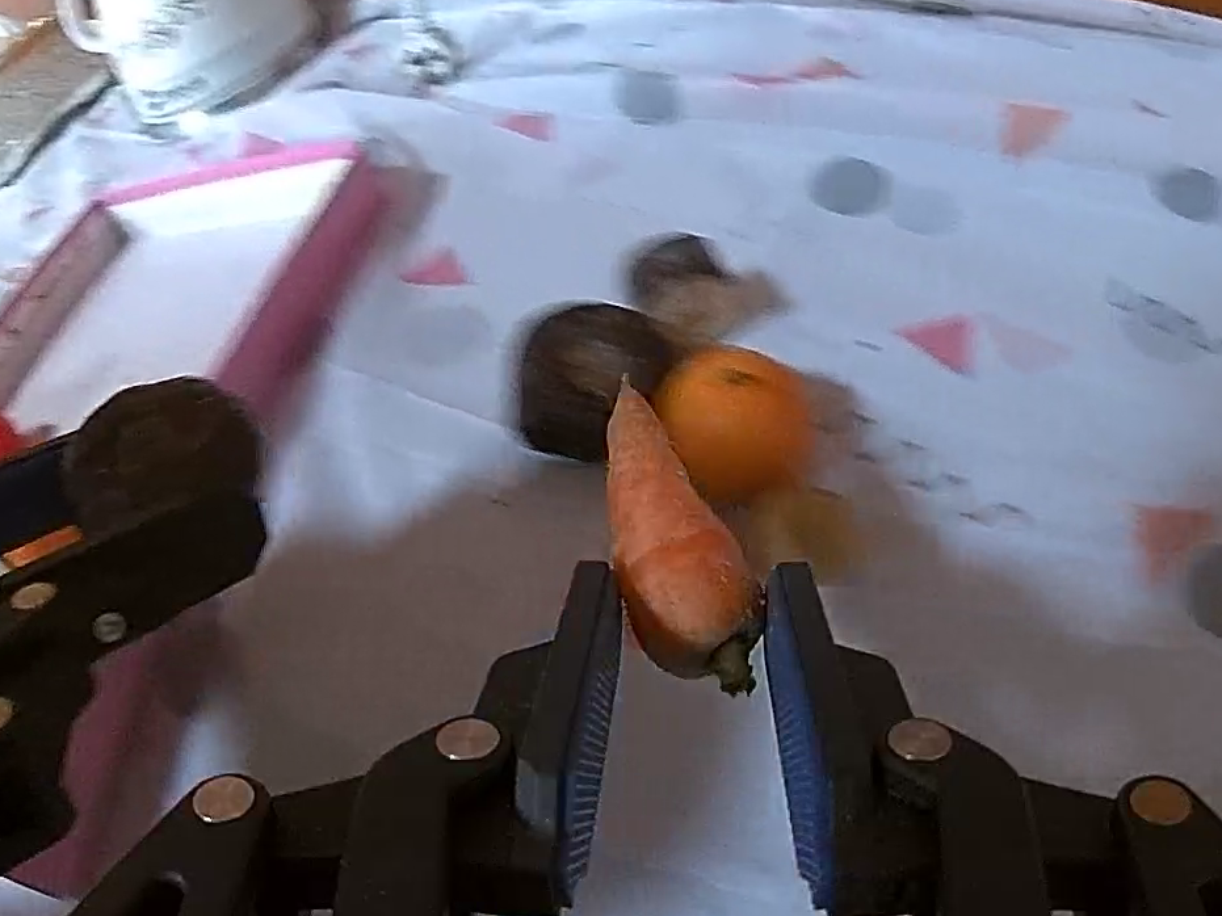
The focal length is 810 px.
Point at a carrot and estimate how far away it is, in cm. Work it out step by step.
Position in the image: (676, 543)
Endpoints: (610, 556), (729, 527)
Span in the image = √((729 - 610)² + (556 - 527)²) = 122 px
Physical span ≈ 1.9 cm
Depth = focal length × physical span / span in the image = 810 × 1.9 / 122 = 12.6 cm
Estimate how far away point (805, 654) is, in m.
0.096
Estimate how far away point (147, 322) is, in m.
0.298
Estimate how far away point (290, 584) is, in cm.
20.3
